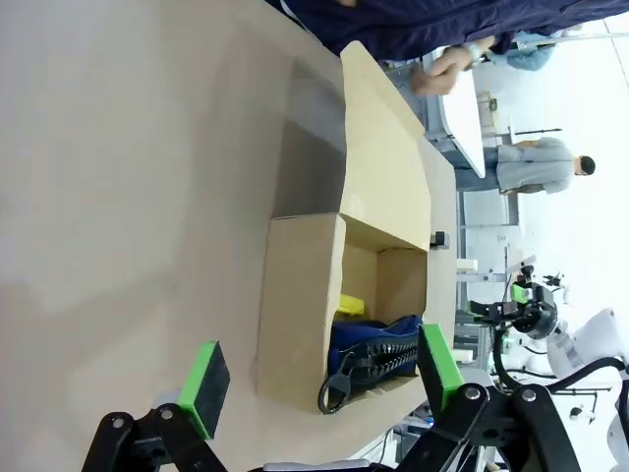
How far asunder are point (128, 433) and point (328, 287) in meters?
0.23

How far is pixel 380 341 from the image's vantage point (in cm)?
33.2

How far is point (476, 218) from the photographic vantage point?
138.91 inches

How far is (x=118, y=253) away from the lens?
23.3 cm

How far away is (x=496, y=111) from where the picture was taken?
3.65 metres

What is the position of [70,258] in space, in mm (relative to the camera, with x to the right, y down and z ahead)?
(-167, 11, 202)

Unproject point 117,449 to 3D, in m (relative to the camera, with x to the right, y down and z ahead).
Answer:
(-0.058, 0.061, 0.081)

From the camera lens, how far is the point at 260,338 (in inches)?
13.61

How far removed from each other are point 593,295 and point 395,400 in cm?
354.3

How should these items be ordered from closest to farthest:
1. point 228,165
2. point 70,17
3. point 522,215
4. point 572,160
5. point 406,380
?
1. point 70,17
2. point 228,165
3. point 406,380
4. point 572,160
5. point 522,215

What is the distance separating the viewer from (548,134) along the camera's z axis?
10.690 ft

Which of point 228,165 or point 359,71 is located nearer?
point 228,165

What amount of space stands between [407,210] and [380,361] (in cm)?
20.0

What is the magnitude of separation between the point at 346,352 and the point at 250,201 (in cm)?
16.9

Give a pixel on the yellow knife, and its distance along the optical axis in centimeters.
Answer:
(353, 306), 47.8 centimeters

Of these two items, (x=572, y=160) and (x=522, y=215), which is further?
(x=522, y=215)

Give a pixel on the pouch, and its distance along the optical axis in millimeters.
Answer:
[378, 344], 327 millimeters

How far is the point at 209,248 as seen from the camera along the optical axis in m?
0.30

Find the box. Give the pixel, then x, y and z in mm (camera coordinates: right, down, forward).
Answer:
(296,306), at (-17, 59, 323)

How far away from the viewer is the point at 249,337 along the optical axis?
33.3cm
